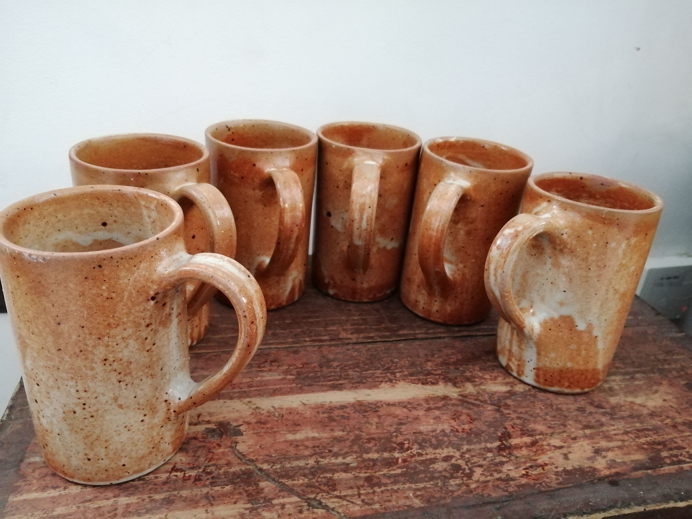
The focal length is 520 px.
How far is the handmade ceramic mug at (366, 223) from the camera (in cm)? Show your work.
Edge pixels: (370, 122), (359, 302)
Actual size ≈ 14.1 cm
Apparent size = √((370 − 359)² + (302 − 122)²) = 180 px
Distance = focal length × actual size ÷ apparent size = 520 × 14.1 ÷ 180 = 40.7 cm
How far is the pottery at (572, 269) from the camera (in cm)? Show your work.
Edge pixels: (595, 174), (524, 381)
Actual size ≈ 14.3 cm
Apparent size = √((595 − 524)² + (381 − 174)²) = 219 px
Distance = focal length × actual size ÷ apparent size = 520 × 14.3 ÷ 219 = 34.0 cm
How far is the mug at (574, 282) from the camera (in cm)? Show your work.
Edge pixels: (594, 174), (523, 381)
Actual size ≈ 14.3 cm
Apparent size = √((594 − 523)² + (381 − 174)²) = 219 px
Distance = focal length × actual size ÷ apparent size = 520 × 14.3 ÷ 219 = 34.0 cm
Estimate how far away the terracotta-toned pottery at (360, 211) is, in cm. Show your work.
Edge pixels: (370, 122), (363, 301)
Actual size ≈ 14.0 cm
Apparent size = √((370 − 363)² + (301 − 122)²) = 179 px
Distance = focal length × actual size ÷ apparent size = 520 × 14.0 ÷ 179 = 40.7 cm
